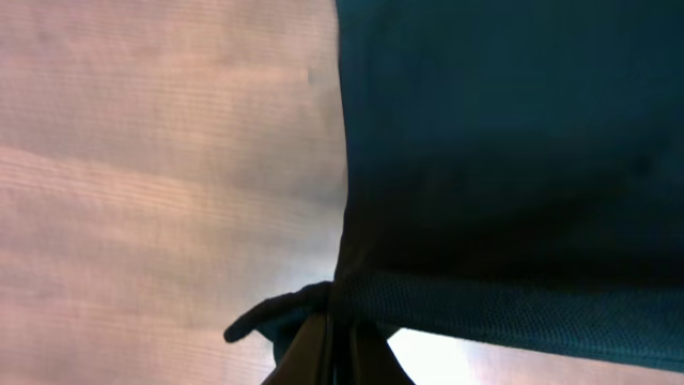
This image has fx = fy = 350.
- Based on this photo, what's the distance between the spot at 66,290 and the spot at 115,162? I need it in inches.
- 6.8 inches or so.
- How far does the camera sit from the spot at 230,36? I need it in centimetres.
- I'd say 31.5 centimetres.
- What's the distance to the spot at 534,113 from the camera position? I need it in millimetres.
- About 298 millimetres from the camera.
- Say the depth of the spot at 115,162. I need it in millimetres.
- 354 millimetres from the camera.
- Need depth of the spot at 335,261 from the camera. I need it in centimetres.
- I'd estimate 35.0 centimetres.
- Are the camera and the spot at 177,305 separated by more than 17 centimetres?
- Yes.
